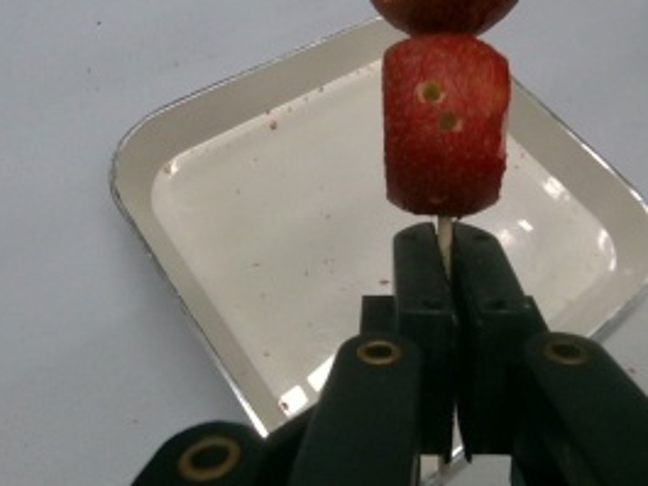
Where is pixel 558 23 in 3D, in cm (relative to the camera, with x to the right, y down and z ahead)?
(11.7, -11.0, 25.1)

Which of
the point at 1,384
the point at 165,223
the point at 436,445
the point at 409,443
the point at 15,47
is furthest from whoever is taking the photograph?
the point at 15,47

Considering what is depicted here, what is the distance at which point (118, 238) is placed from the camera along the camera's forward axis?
0.191 metres

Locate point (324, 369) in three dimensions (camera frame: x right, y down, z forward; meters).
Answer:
(0.001, 0.039, 0.166)

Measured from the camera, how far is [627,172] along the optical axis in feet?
0.681

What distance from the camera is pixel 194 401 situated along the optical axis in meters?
0.165

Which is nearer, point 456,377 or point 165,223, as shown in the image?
point 456,377

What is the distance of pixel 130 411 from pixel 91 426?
0.036ft

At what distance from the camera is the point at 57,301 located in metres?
0.180

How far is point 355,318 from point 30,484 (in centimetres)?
10.1

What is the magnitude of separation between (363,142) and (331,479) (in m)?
0.170

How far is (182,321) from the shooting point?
6.96 inches

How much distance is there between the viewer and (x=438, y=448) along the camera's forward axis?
3.05 inches

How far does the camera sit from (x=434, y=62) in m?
0.081

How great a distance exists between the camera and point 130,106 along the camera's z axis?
0.719 ft

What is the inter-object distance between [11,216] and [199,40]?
0.342ft

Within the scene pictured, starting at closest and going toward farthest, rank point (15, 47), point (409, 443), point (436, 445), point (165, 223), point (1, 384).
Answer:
point (409, 443), point (436, 445), point (1, 384), point (165, 223), point (15, 47)

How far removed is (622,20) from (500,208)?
0.477ft

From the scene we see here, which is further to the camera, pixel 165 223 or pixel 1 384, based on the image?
pixel 165 223

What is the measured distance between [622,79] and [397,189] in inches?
8.05

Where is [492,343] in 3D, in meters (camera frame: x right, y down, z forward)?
(0.024, 0.014, 0.073)

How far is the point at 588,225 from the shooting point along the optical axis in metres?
0.192

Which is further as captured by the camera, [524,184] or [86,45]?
[86,45]
